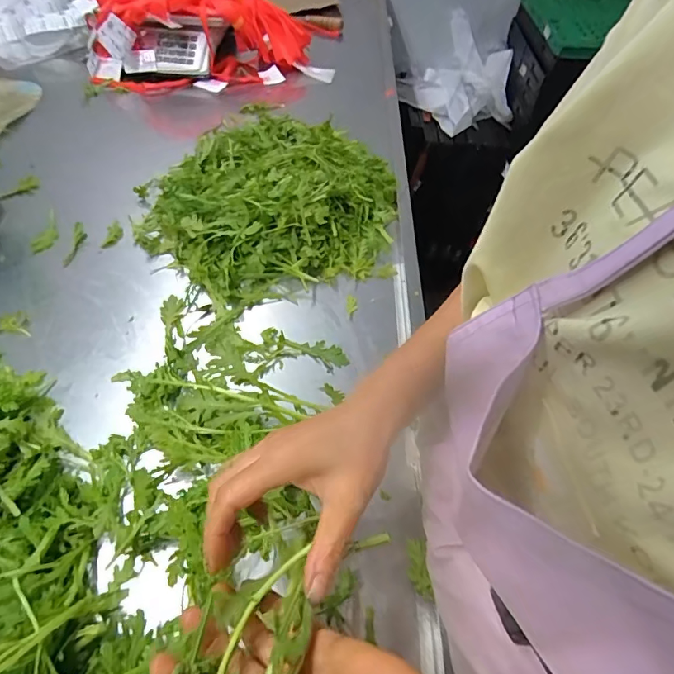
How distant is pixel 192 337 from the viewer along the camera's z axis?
504 millimetres

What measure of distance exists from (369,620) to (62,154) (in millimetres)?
731

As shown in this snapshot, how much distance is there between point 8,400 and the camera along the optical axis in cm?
41.1

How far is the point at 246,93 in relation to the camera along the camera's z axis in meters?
0.862

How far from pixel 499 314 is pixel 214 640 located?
0.803 feet

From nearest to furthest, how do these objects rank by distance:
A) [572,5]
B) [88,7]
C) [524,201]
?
[524,201] < [88,7] < [572,5]

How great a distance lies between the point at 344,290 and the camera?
22.57 inches

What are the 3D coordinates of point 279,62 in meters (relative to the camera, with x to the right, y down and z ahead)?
(-0.115, -0.540, 0.866)

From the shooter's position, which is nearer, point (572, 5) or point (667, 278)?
point (667, 278)

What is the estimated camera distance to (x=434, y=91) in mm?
1282

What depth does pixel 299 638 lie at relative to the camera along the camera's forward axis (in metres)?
0.266

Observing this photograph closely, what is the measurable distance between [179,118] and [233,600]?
0.855 meters

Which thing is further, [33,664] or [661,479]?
[33,664]

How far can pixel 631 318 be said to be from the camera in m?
0.185

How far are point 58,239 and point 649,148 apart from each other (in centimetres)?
63.5

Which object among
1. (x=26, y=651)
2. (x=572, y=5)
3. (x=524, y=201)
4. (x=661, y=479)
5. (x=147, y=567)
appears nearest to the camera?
(x=661, y=479)

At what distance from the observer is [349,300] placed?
1.842 feet

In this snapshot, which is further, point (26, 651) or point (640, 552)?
point (26, 651)

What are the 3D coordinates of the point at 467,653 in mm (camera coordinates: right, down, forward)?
(80, 197, 311)

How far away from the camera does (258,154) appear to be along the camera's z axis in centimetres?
68.9

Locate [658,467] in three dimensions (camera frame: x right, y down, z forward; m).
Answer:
(0.116, 0.047, 0.181)

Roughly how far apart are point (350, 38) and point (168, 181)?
659 mm

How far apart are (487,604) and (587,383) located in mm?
166
